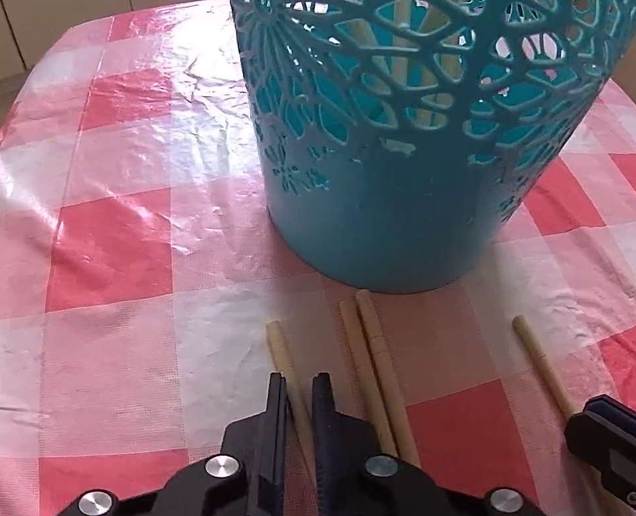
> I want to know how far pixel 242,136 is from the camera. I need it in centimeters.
19.5cm
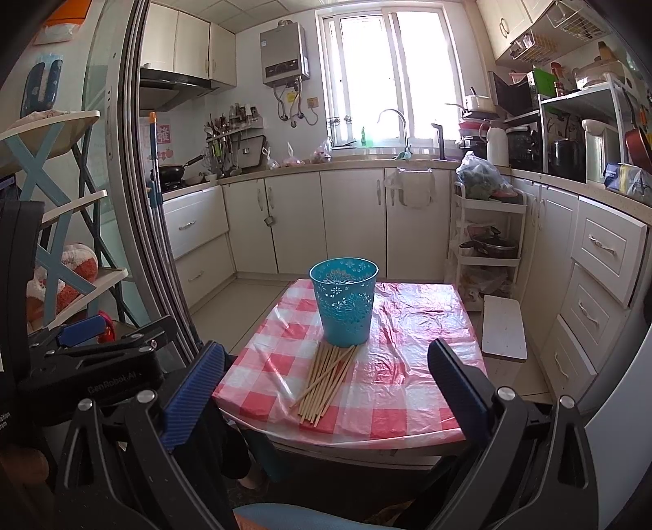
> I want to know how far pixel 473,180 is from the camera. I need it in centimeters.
93.9cm
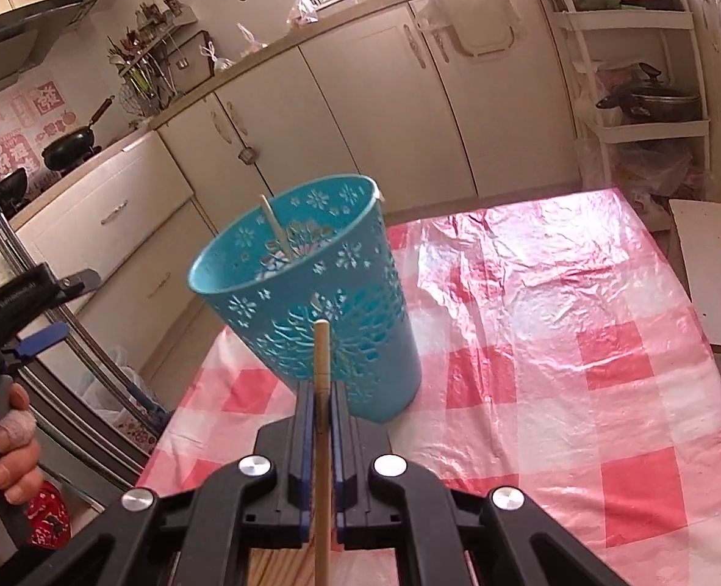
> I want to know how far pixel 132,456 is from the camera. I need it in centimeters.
49.6cm
